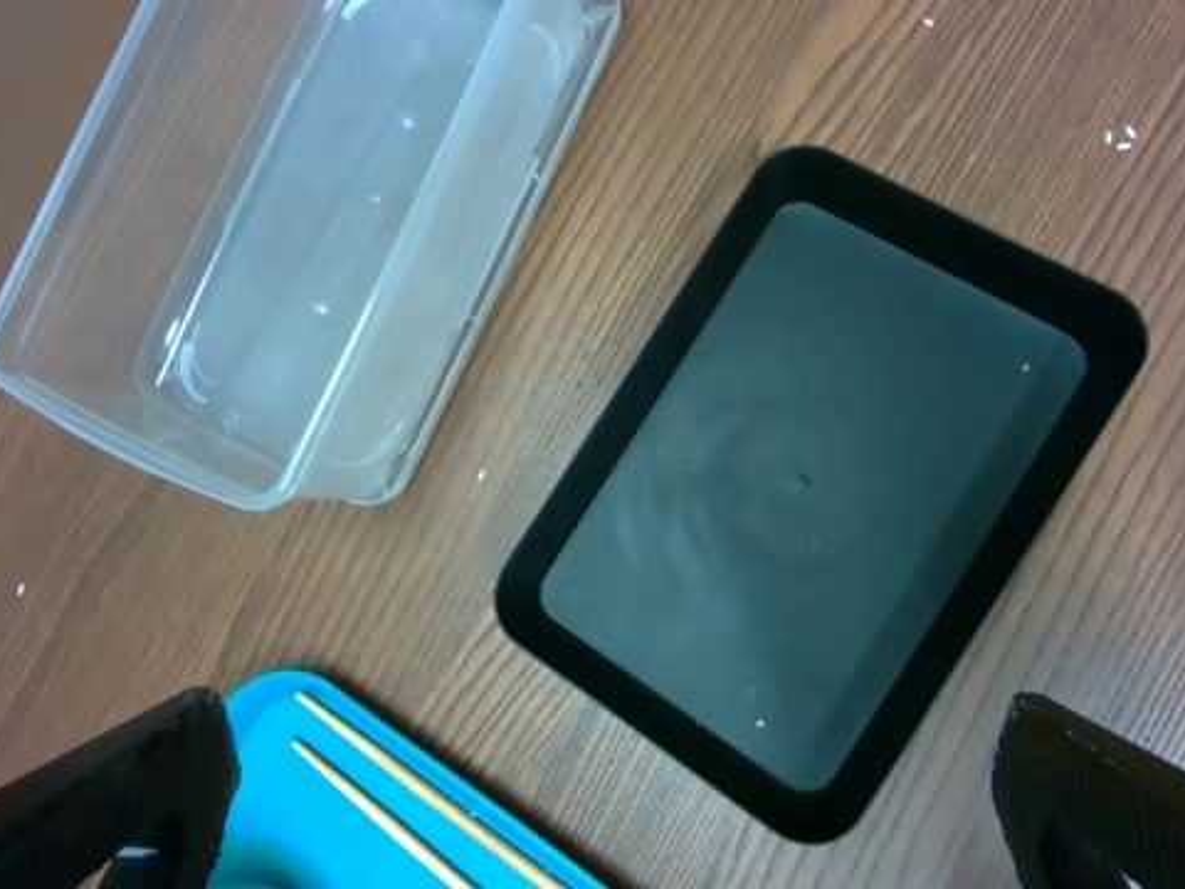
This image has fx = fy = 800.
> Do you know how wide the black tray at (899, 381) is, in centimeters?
~20.1 centimeters.
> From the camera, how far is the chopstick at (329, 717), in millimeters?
~415 millimeters.
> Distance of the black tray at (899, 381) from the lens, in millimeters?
~384 millimeters.
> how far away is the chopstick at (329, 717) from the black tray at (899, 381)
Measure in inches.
~13.2 inches.
